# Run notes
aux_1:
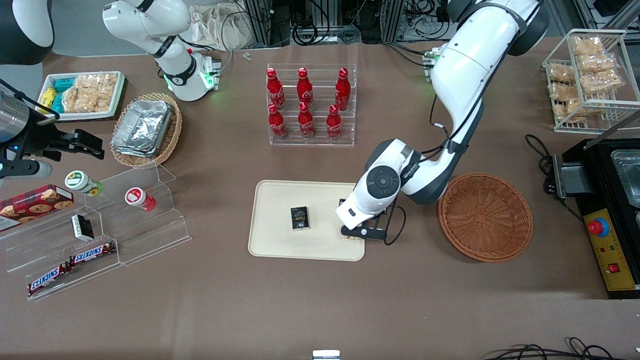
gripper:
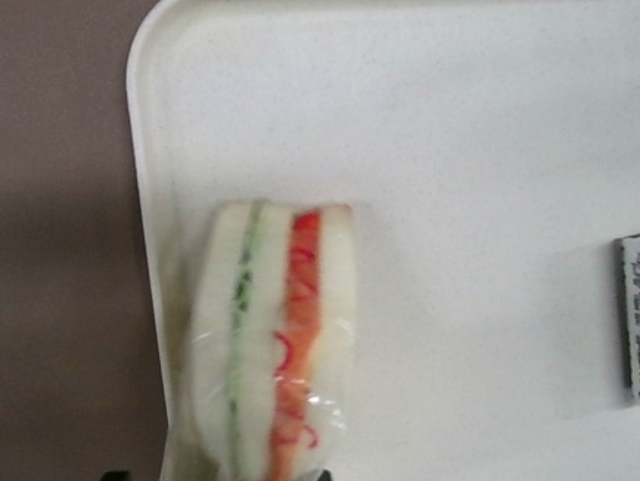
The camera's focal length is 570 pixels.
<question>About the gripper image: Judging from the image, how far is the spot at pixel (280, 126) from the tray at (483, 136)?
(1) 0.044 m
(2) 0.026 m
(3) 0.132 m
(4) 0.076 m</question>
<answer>4</answer>
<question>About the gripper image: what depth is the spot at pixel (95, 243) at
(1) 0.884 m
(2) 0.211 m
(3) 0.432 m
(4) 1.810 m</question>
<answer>2</answer>
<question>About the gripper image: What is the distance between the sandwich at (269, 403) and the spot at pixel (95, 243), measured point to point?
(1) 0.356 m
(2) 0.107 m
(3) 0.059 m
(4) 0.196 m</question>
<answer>2</answer>
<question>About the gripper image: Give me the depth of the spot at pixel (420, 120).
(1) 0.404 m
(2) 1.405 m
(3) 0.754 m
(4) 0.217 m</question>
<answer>4</answer>
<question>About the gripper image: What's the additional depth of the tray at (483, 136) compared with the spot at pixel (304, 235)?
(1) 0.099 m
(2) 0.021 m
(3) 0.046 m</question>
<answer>3</answer>
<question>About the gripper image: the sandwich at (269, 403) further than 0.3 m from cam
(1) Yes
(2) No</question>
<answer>2</answer>
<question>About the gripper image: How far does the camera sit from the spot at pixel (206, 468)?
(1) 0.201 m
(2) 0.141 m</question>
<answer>2</answer>
